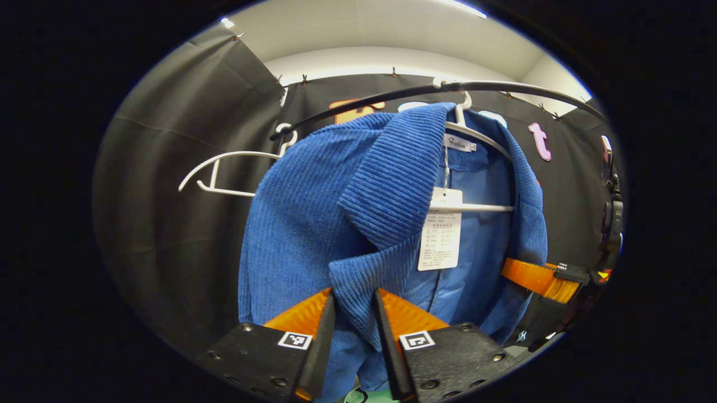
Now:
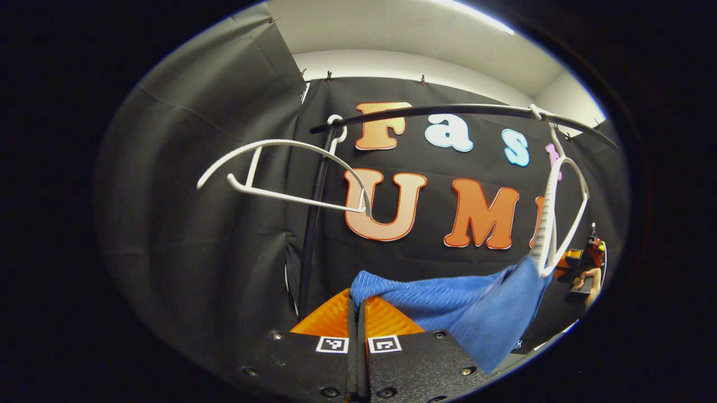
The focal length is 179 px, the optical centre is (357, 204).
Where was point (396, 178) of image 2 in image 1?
hidden
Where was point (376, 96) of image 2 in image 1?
[348, 93]
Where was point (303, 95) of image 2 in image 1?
[282, 100]
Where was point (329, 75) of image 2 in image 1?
[305, 78]
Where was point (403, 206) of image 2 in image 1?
hidden
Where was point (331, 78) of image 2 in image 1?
[306, 80]
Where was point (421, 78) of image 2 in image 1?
[392, 71]
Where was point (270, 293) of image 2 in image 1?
hidden
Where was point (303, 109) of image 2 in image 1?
[282, 114]
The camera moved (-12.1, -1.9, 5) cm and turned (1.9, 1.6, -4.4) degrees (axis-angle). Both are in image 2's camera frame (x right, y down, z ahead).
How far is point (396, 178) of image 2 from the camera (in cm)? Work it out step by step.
In image 1: hidden, so can't triangulate
Depth by eye ≈ 69.6 cm
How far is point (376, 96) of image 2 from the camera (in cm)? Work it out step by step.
In image 1: (348, 93)
Lens distortion: too large to triangulate
Depth by eye ≈ 76.8 cm
